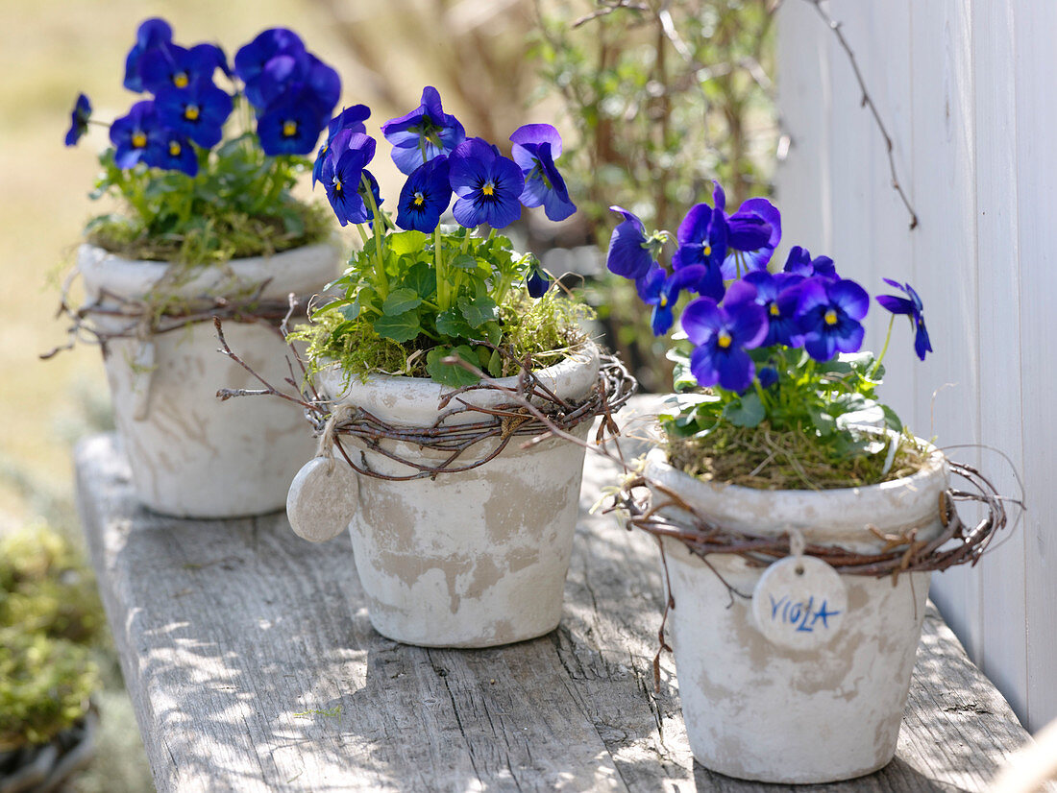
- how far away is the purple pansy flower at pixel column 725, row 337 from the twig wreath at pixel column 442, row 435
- approx. 16.2 cm
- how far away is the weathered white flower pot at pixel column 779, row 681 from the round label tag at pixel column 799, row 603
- approx. 4.0 cm
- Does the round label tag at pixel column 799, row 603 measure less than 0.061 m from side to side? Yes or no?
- yes
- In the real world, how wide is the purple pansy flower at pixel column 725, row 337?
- approx. 3.8 cm
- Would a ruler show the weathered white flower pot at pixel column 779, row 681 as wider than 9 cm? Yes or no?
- yes
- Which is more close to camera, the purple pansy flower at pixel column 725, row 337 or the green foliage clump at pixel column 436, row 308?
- the purple pansy flower
